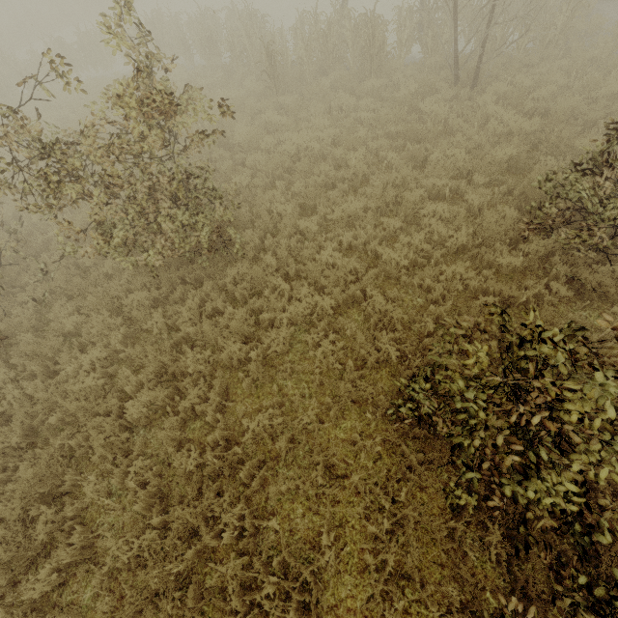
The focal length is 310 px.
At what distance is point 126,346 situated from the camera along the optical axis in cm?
625

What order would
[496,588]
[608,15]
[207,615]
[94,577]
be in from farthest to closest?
[608,15] > [94,577] > [207,615] > [496,588]

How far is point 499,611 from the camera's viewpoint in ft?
11.3

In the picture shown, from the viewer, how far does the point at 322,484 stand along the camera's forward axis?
14.5ft

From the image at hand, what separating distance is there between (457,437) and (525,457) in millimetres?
762

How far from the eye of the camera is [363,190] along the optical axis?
7664mm

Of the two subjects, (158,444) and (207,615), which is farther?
(158,444)

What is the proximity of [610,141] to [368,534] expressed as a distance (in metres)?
6.60

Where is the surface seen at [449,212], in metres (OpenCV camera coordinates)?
(3.12, -2.13, 6.85)

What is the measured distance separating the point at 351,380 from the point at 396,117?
803 cm

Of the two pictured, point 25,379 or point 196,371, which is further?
point 25,379

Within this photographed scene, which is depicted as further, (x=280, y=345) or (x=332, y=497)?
(x=280, y=345)

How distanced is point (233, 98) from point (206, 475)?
1265cm

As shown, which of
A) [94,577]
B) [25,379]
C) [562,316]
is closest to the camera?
[94,577]

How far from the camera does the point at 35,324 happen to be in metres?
6.75

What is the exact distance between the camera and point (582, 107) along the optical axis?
7.99m

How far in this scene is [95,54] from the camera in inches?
675

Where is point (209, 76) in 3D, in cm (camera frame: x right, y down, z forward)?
(-449, -1043, 1388)

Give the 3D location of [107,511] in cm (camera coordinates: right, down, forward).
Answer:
(-284, 285, 436)

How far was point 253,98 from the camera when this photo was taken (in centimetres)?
1152

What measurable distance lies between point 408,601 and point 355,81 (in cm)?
1355

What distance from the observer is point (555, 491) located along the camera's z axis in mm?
2635

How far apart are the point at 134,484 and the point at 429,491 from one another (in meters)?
4.28
